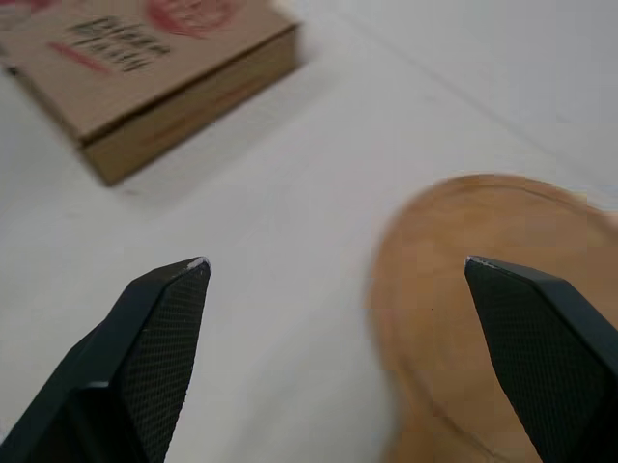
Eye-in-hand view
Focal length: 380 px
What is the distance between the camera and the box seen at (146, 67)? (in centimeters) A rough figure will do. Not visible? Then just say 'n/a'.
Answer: 25cm
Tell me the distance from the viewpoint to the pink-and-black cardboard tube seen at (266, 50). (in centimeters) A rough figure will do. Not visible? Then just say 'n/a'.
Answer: n/a
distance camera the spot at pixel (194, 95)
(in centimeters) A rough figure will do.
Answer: 26cm
